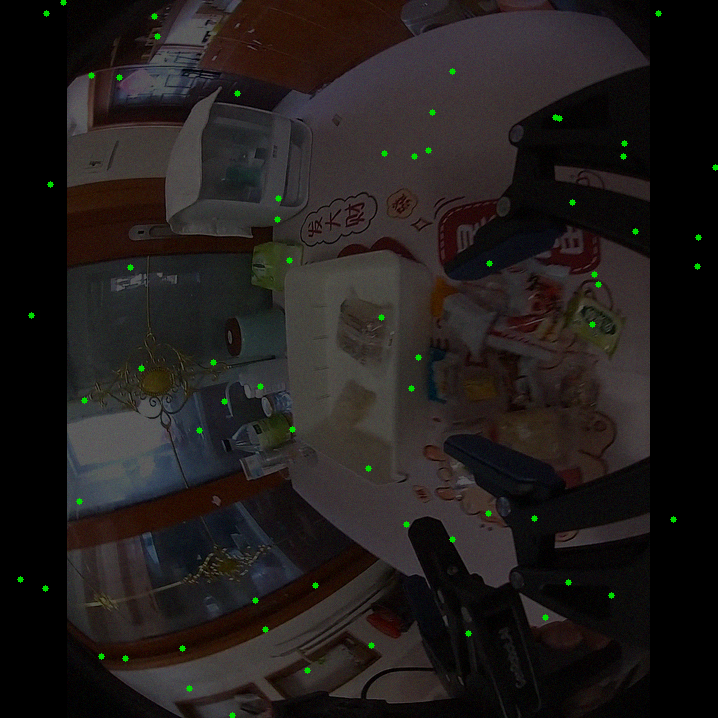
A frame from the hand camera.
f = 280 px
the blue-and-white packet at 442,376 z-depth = 0.336 meters
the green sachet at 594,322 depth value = 0.210 meters
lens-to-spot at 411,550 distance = 0.465 meters
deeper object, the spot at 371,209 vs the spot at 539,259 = The spot at 371,209
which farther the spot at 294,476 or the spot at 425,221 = The spot at 294,476
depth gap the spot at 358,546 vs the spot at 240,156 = 0.767 meters
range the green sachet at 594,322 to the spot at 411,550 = 0.524 meters
